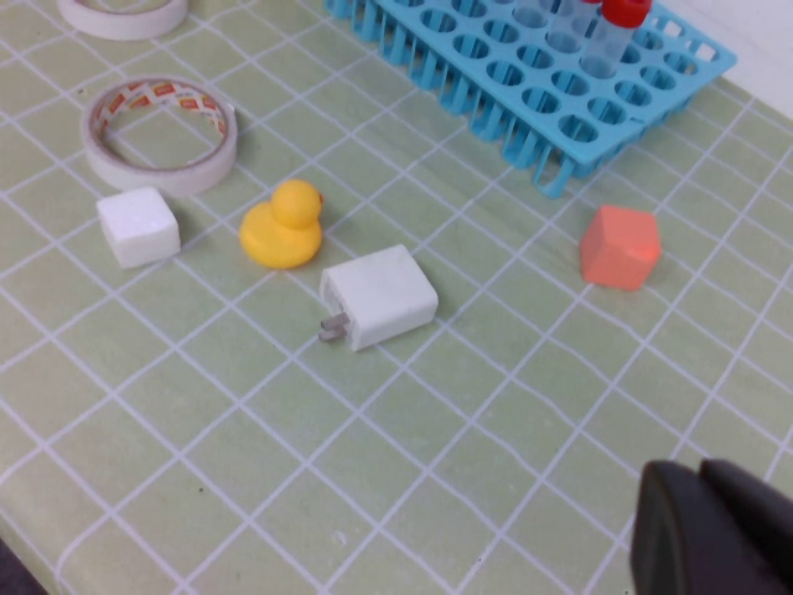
Question: To place the white cube at (138, 224) at the rack at (496, 73), which direction across the image would it travel, left or right?
Answer: right

Question: Does the white cube at (138, 224) measure more than 70 mm in width?
Answer: no

Question: If the robot picked up the white cube at (138, 224) and carried it over to the rack at (496, 73), would it move up or down in the image?
Answer: up

